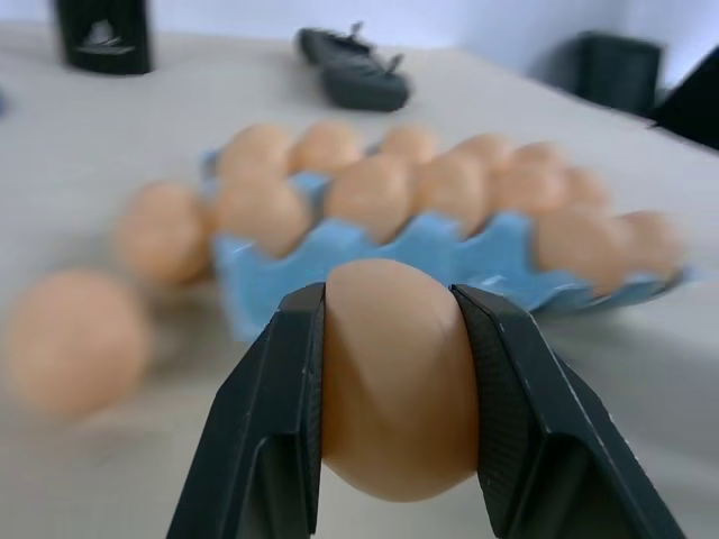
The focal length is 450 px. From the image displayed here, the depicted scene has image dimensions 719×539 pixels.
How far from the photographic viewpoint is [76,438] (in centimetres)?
13.4

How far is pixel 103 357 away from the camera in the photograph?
0.128 m

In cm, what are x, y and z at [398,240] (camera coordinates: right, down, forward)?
(1.8, -1.3, 19.9)

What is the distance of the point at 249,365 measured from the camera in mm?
72

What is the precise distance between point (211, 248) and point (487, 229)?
0.425ft

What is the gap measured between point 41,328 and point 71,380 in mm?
17

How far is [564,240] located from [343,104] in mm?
315

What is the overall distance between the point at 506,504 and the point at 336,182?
16.9 cm

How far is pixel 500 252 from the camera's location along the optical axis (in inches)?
8.38

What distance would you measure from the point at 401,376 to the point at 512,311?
23 mm

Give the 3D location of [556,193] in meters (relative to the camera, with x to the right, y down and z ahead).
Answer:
(0.108, -0.042, 0.239)

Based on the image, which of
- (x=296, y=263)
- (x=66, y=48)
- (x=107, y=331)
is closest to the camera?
(x=107, y=331)

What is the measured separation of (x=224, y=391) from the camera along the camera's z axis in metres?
0.070

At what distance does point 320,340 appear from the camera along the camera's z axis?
81mm

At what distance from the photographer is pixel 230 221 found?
17.8cm

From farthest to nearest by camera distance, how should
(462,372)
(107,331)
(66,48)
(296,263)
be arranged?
(66,48), (296,263), (107,331), (462,372)

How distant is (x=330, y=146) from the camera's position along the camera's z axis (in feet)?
0.771

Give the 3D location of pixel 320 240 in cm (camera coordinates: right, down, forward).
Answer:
(-1.5, -1.2, 18.3)

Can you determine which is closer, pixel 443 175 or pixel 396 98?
pixel 443 175

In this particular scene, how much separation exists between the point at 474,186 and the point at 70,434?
19.5cm

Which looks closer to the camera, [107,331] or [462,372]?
[462,372]

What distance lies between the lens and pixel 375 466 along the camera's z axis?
0.257 feet

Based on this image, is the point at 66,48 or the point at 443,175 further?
the point at 66,48
